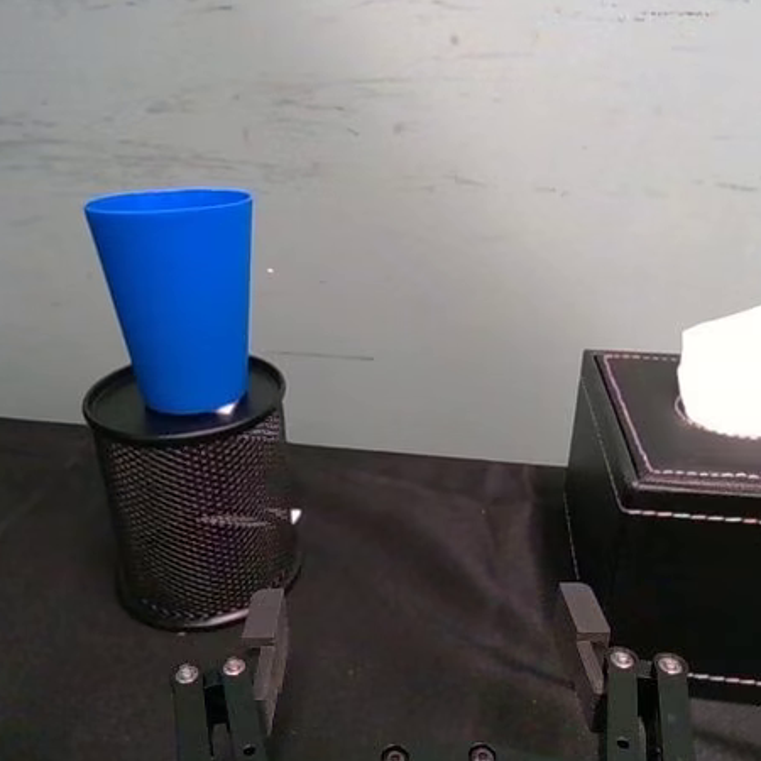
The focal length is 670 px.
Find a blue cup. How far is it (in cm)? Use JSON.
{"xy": [173, 249], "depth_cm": 23.0}
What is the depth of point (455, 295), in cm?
64.7
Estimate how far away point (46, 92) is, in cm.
64.7
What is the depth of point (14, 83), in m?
0.650
